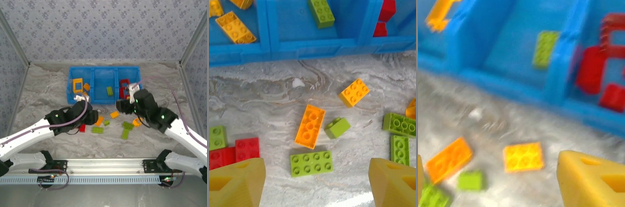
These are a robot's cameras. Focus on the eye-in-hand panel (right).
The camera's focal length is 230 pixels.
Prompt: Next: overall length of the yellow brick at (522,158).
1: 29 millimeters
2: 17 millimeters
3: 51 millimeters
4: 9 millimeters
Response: 3

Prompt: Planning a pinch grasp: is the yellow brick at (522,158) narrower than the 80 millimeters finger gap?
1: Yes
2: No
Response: 1

